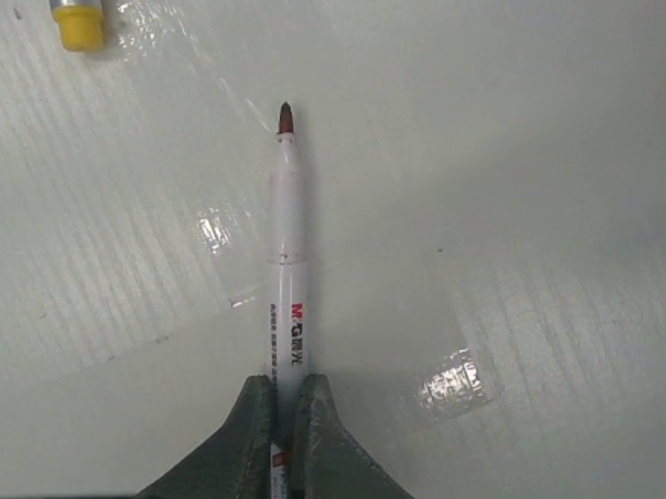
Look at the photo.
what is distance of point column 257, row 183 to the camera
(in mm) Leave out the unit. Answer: 142
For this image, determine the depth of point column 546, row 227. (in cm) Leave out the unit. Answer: 14.2
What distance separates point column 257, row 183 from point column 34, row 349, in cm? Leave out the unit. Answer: 7.2
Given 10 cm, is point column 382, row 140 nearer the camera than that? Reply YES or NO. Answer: NO
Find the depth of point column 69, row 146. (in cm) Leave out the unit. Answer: 14.2
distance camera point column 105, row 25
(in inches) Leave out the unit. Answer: 5.4
